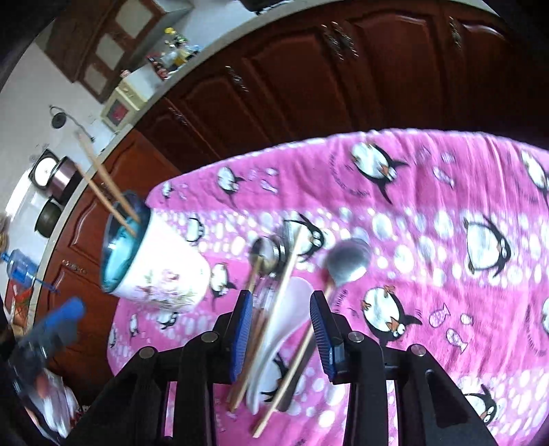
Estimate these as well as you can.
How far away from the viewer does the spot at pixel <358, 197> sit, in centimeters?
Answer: 19.0 centimeters.
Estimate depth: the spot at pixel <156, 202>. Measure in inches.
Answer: 15.9 inches.
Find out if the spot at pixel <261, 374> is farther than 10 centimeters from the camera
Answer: Yes.
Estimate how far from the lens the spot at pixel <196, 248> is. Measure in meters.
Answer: 0.316 meters.
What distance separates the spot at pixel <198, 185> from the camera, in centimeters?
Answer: 32.1 centimeters.
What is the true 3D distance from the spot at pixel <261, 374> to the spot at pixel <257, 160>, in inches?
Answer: 9.5 inches.
